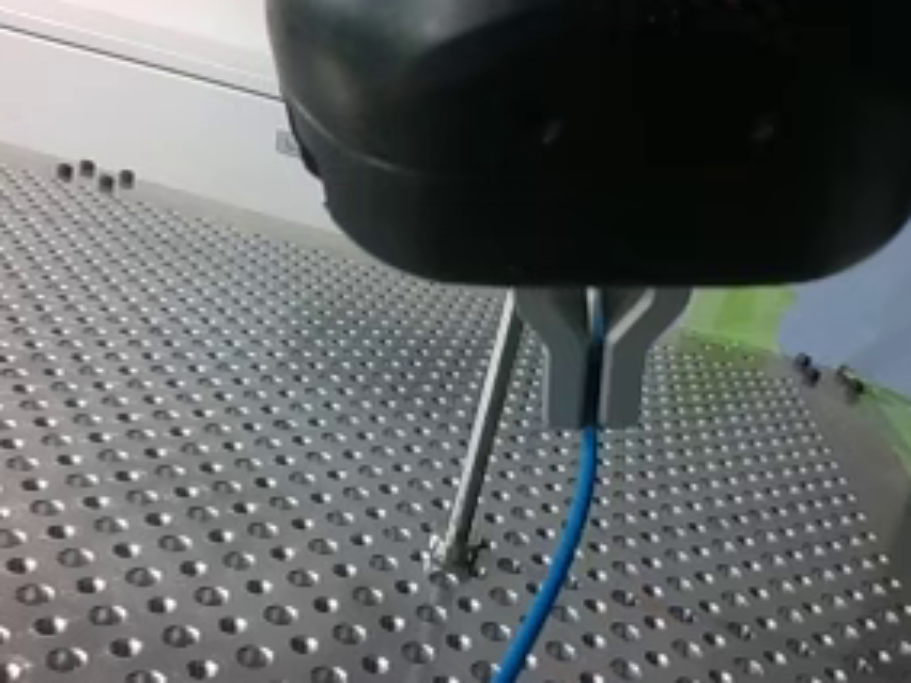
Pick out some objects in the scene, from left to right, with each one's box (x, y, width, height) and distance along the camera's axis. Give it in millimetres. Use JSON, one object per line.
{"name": "metal post", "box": [433, 292, 90, 276], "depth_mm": 322}
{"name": "green tape", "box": [683, 285, 113, 65], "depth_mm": 718}

